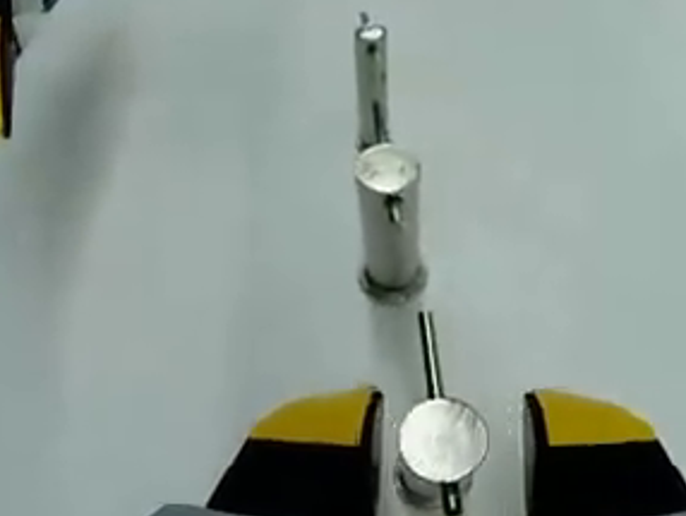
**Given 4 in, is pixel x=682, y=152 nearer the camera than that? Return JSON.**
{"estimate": false}

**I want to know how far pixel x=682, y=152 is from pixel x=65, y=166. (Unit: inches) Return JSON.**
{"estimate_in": 13.3}

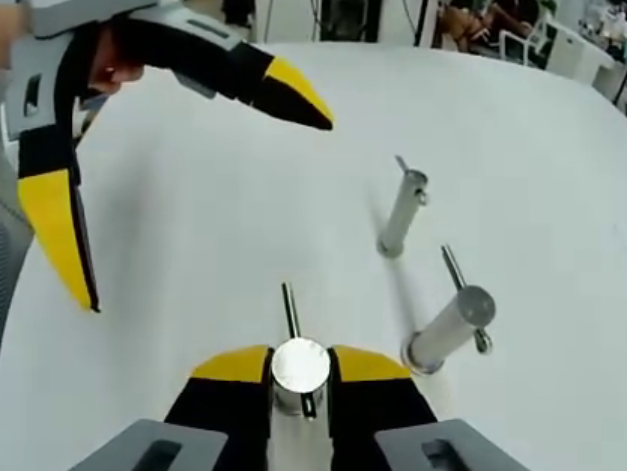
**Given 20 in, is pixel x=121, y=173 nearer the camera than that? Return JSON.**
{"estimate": true}

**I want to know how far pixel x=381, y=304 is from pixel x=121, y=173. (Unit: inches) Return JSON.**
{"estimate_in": 9.2}

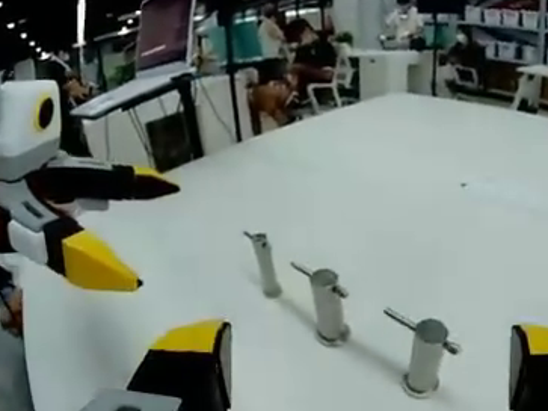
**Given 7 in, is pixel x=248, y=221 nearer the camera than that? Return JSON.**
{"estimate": false}

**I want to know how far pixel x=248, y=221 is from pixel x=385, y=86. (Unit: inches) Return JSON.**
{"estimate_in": 127.0}

